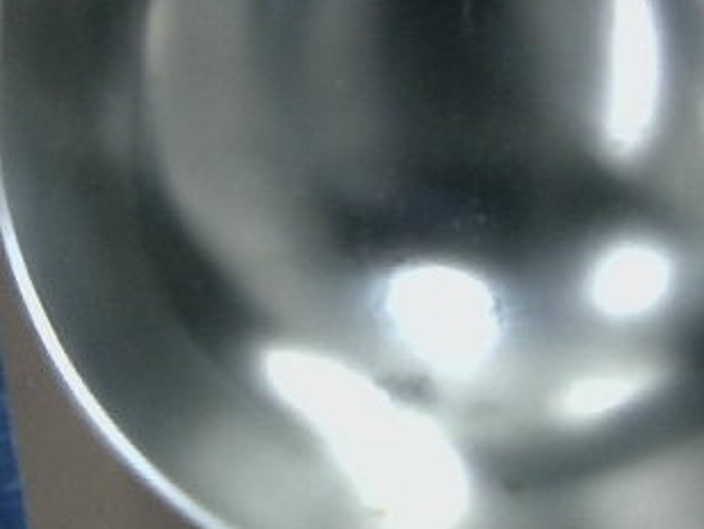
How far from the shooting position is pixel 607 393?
15.1cm

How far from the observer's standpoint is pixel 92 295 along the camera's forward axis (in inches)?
5.90

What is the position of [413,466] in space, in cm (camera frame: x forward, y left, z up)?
(14.2, -0.8, -2.7)

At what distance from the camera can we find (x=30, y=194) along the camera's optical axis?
0.15 m

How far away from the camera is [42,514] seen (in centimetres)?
18.8

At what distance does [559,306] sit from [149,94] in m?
0.07

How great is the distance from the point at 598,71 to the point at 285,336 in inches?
2.44

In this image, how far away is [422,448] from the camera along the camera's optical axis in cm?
14.4

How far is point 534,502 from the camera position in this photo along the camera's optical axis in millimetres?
139

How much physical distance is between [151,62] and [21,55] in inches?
0.74

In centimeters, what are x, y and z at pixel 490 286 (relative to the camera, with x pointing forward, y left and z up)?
(15.8, -2.1, -0.3)

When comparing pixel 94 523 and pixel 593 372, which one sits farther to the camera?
pixel 94 523

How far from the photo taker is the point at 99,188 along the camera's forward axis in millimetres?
154

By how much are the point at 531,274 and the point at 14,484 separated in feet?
0.32

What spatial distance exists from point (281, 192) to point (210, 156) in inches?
0.47

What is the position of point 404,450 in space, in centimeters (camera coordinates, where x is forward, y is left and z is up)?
(14.4, -0.7, -2.5)

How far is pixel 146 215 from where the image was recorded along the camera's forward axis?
6.08 inches

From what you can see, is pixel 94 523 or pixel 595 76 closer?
pixel 595 76

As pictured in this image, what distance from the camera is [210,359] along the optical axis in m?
0.15

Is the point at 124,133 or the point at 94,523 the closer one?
the point at 124,133
